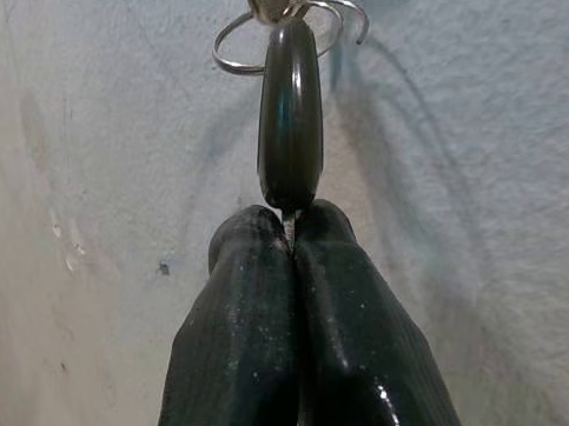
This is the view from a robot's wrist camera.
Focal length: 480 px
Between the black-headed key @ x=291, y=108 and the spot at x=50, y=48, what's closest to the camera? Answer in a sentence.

Of the black-headed key @ x=291, y=108 and the spot at x=50, y=48, nearest the camera position is the black-headed key @ x=291, y=108.

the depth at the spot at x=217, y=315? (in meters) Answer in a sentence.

The estimated depth of the spot at x=217, y=315 from the camera is 0.064 meters.

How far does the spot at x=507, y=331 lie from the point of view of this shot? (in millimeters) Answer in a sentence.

Seen from the camera, the spot at x=507, y=331 lies at a depth of 106 millimeters.

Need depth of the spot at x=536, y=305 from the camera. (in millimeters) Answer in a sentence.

The range from the camera to the spot at x=536, y=305 is 100 millimeters.

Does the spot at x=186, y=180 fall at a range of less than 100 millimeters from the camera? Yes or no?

no

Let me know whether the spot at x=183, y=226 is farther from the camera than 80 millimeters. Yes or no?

yes

